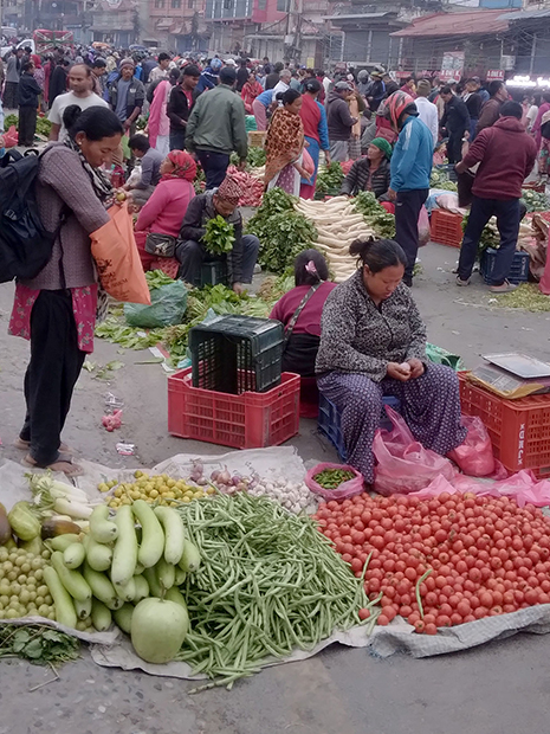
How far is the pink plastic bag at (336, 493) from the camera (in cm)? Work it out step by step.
Endpoints: (304, 481), (363, 481)
Actual size ≈ 31.1 cm
Size in the image = 363 − 304 = 59 px
Focal length ≈ 960 px
Depth = focal length × actual size / size in the image = 960 × 31.1 / 59 = 506.0 cm
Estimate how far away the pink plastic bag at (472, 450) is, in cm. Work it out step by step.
Endpoints: (471, 416), (471, 476)
Actual size ≈ 34.4 cm
Size in the image = 476 − 416 = 60 px
Depth = focal length × actual size / size in the image = 960 × 34.4 / 60 = 550.4 cm
